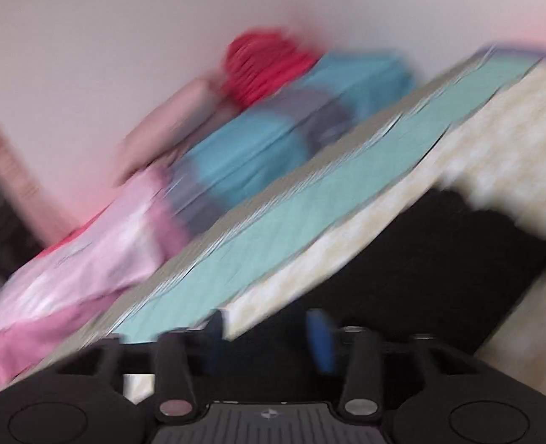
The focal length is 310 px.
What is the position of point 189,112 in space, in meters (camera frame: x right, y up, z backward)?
(-0.267, 0.354, -0.951)

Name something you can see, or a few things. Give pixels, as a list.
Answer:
- pants (429, 269)

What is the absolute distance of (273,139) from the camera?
2.416 ft

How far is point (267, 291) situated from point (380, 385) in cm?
14.3

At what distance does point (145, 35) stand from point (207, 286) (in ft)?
4.08

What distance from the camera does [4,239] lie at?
1.51 m

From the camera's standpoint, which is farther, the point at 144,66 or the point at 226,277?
the point at 144,66

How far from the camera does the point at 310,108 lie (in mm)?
738

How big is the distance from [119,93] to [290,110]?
32.43 inches

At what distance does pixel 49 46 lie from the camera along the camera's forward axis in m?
0.96

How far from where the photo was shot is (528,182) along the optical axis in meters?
0.13

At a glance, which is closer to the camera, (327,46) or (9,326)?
(9,326)

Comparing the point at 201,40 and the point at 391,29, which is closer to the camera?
the point at 391,29

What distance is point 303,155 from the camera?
746mm

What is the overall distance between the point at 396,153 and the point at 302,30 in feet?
3.83

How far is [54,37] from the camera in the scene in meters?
0.95

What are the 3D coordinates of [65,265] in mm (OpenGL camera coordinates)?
(-681, -134, -868)

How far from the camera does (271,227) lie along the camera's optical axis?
0.26 m
